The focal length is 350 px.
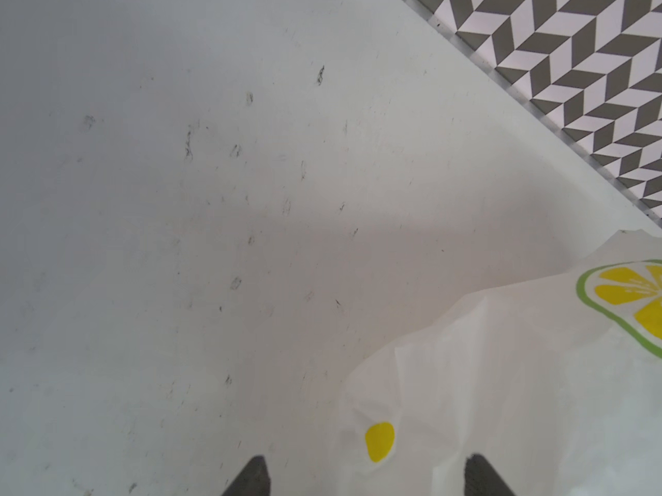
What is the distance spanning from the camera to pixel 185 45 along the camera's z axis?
0.671ft

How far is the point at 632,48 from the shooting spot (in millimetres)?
284

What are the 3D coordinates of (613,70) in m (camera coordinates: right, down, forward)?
(0.249, -0.146, 0.301)

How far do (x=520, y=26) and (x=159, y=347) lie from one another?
0.350 meters

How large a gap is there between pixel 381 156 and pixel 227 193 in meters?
0.111

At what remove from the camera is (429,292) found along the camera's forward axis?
0.776ft

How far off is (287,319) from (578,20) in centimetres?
31.9

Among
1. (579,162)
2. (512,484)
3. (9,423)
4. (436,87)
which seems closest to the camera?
(512,484)

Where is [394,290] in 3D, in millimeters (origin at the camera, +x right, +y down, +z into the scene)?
(43, 27, 225)

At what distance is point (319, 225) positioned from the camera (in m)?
0.213

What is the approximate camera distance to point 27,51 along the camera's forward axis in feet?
0.559

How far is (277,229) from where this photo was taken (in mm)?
200

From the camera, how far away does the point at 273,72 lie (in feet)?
0.739

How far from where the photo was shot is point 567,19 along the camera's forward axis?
281 millimetres

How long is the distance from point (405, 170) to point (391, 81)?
0.068 metres

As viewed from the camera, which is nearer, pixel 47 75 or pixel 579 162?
pixel 47 75

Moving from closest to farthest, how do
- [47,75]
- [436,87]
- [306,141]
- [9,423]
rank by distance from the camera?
[9,423] < [47,75] < [306,141] < [436,87]

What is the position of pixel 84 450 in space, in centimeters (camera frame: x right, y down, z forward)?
(-10.0, 7.7, 14.2)

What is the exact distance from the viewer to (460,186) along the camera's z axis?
0.903 feet

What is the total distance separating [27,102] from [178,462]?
166mm

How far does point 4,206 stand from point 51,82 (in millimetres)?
59

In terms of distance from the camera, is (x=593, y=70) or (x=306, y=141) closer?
(x=306, y=141)

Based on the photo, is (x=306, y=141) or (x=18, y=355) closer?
(x=18, y=355)
